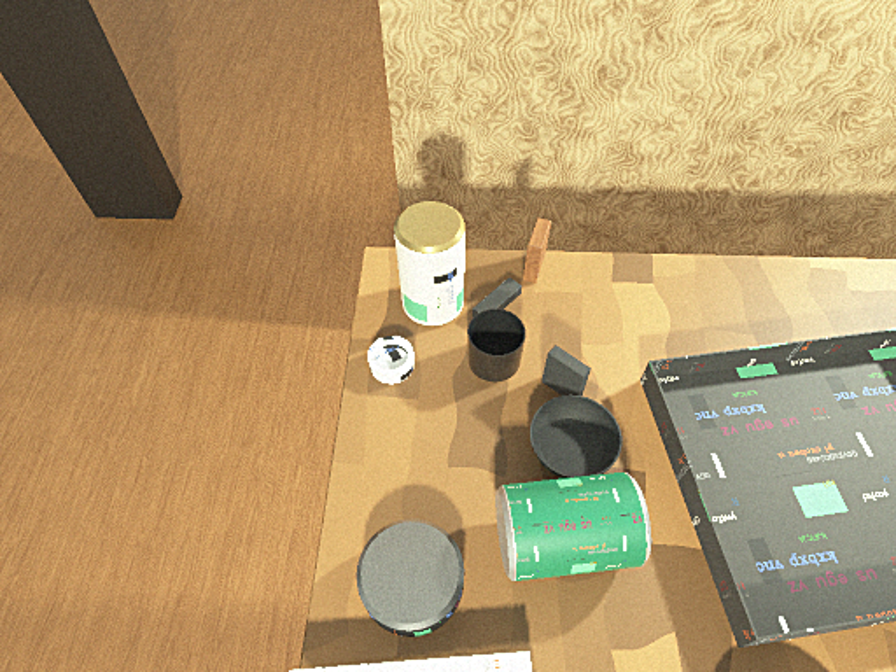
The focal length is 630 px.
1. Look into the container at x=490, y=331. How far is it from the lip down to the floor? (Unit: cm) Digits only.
4.2
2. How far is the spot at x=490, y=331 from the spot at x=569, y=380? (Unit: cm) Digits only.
10.2
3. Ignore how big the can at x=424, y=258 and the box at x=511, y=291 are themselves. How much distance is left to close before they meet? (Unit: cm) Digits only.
1.3
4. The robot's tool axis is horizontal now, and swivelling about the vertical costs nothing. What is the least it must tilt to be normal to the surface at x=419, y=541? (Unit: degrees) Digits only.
90
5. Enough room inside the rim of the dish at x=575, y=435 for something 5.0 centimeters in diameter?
yes
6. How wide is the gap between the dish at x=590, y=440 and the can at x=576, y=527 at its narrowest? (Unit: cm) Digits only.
0.5
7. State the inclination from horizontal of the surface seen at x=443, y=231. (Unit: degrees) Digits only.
1
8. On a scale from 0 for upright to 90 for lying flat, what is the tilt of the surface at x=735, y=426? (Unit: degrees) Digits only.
90
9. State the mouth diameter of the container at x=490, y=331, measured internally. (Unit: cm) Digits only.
5.3
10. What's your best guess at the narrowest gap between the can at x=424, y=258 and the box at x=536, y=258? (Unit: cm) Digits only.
7.1
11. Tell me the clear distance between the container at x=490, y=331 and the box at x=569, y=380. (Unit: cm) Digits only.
2.5
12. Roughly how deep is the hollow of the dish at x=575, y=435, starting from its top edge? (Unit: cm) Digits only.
2.4
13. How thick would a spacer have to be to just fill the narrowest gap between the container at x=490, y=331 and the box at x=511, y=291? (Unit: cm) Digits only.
1.5
